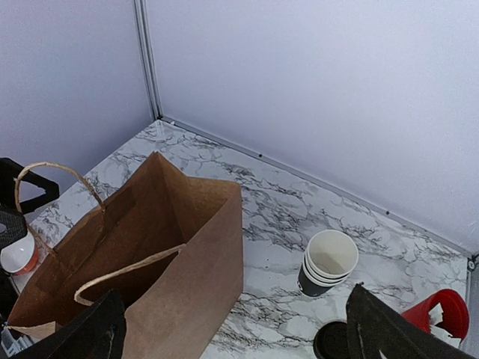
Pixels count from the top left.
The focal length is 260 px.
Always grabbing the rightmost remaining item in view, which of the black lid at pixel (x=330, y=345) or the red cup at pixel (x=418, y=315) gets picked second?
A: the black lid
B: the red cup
A
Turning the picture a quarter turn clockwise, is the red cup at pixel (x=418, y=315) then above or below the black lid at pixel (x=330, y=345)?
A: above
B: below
B
